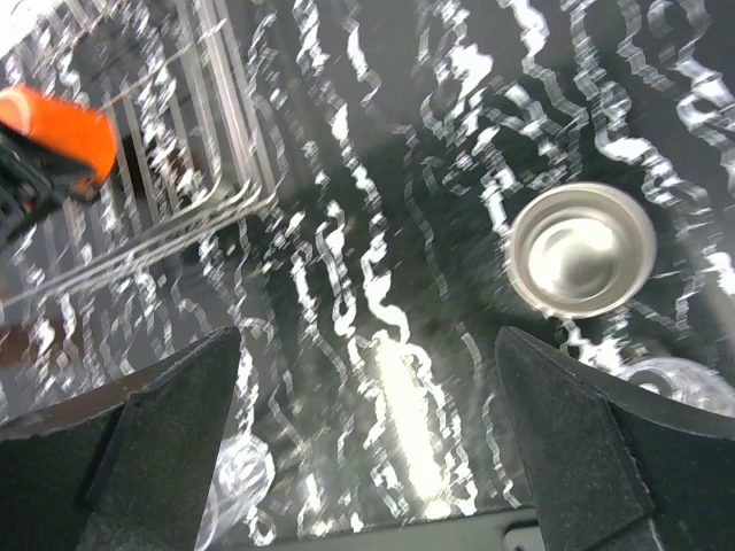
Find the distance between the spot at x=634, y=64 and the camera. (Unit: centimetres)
The spot at x=634, y=64 sits about 32.3 centimetres away.
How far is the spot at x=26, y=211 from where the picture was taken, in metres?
Depth: 0.380 metres.
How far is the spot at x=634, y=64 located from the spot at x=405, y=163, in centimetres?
It comes to 18.4 centimetres.
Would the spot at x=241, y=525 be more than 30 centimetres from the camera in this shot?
yes
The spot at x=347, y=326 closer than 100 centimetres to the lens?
yes
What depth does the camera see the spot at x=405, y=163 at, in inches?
Roughly 15.4 inches from the viewpoint.
